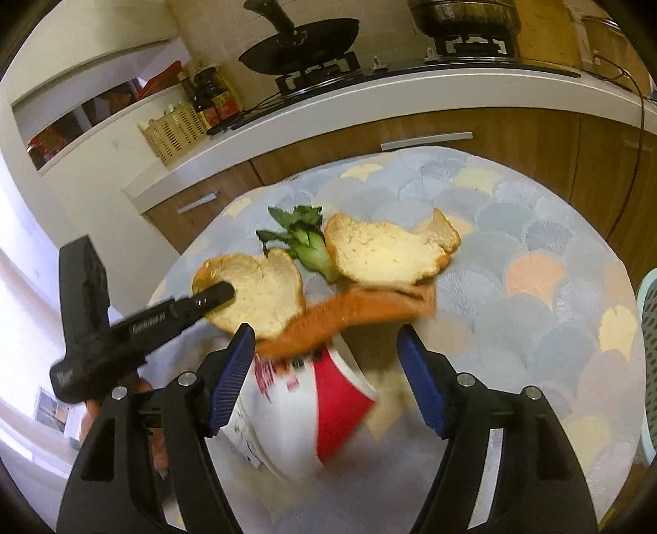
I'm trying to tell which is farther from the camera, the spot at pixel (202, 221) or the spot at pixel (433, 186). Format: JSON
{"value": "spot at pixel (202, 221)"}
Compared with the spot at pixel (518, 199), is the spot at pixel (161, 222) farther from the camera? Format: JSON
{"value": true}
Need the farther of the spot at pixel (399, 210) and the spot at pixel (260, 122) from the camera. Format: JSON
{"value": "spot at pixel (260, 122)"}
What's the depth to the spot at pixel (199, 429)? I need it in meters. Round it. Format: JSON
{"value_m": 0.06}
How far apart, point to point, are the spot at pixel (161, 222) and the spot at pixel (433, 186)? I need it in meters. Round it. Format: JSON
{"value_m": 0.65}
